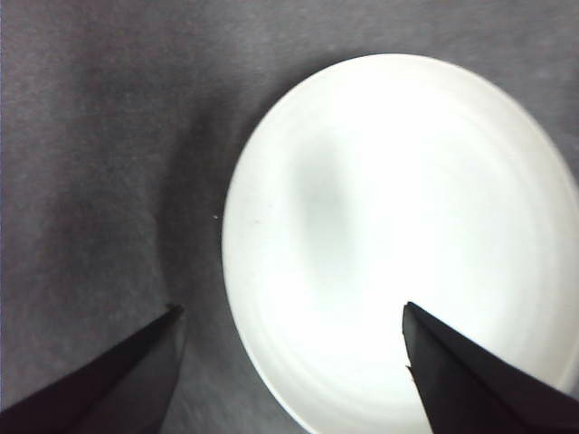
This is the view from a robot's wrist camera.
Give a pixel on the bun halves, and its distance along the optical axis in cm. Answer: Not in this picture
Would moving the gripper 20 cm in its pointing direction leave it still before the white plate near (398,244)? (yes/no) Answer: No
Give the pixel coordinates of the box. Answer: Not in the image
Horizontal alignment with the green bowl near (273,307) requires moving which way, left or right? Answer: Not in view
